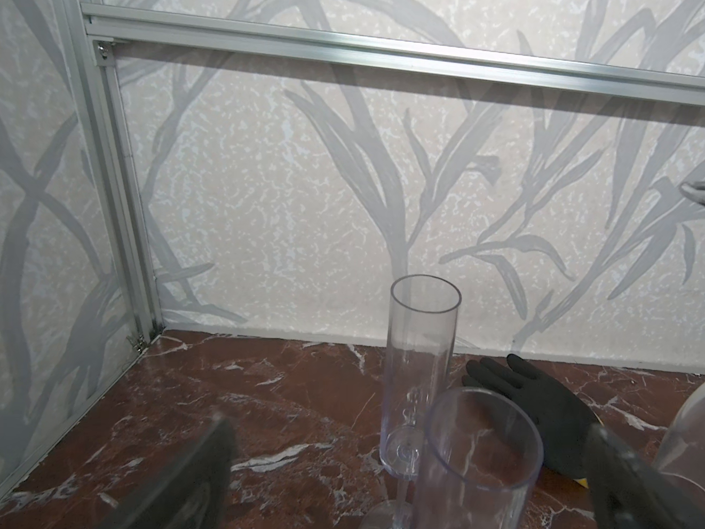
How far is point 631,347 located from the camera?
21.66 inches

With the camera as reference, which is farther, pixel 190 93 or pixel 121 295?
pixel 121 295

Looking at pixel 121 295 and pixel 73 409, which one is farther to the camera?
pixel 121 295

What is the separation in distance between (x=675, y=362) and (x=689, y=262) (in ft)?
0.590

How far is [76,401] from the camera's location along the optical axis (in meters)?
0.542

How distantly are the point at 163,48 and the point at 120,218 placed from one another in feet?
0.709

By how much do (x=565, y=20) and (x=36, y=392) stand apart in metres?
0.748

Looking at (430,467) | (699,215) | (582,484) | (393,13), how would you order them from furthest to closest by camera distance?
(699,215), (393,13), (582,484), (430,467)

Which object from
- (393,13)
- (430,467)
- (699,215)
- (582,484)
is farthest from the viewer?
(699,215)

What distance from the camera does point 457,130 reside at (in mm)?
458

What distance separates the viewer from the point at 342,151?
492 mm

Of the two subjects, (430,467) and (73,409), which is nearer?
(430,467)

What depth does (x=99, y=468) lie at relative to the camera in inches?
16.20

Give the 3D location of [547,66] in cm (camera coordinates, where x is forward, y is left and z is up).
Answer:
(37.2, -22.5, 21.3)

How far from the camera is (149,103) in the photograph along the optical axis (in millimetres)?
500

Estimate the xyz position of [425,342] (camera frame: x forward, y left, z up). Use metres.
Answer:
(0.223, -0.047, -0.045)

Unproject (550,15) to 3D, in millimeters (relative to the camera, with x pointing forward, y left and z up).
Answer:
(386, -239, 281)

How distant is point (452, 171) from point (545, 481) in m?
0.366

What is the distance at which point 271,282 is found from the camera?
593 millimetres

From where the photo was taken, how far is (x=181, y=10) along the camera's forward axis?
1.472 feet

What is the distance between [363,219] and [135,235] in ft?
1.062

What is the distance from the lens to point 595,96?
1.356 feet

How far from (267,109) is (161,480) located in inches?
18.40
